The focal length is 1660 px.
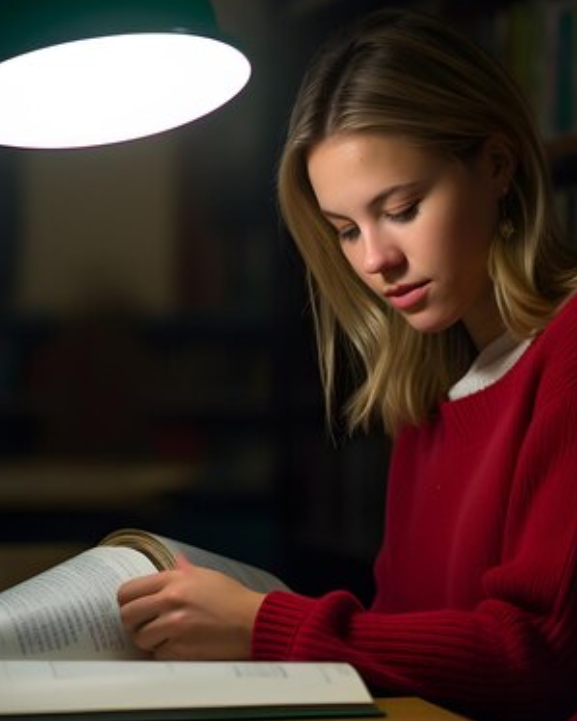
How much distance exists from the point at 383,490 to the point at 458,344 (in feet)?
5.06

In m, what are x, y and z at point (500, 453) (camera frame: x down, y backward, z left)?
(0.08, -1.44, -0.18)

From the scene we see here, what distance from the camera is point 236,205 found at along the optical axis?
184 inches

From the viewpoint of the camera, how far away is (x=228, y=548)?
14.6 ft

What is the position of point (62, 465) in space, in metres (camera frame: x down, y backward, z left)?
(0.30, -4.79, 0.65)

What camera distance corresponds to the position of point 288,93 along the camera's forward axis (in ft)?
11.3

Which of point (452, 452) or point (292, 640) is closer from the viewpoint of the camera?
point (292, 640)

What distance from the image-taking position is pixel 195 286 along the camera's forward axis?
4.81 meters

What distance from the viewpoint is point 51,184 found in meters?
4.86

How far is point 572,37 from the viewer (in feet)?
8.10

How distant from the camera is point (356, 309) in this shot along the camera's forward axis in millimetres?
1742

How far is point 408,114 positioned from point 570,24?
1.07 meters

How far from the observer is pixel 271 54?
3577 millimetres

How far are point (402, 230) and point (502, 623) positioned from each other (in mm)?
455

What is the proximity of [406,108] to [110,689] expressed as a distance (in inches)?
25.8

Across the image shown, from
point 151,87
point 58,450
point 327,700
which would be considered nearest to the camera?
point 327,700

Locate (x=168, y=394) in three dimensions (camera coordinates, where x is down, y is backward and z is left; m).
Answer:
(0.10, -4.88, 0.35)

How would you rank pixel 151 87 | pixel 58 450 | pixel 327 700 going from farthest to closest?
pixel 58 450 → pixel 151 87 → pixel 327 700

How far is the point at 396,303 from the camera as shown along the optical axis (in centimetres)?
155

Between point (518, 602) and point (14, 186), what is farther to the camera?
point (14, 186)

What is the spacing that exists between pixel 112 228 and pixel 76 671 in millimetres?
3861

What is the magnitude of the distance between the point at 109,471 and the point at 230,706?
377 centimetres

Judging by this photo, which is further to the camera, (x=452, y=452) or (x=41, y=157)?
(x=41, y=157)
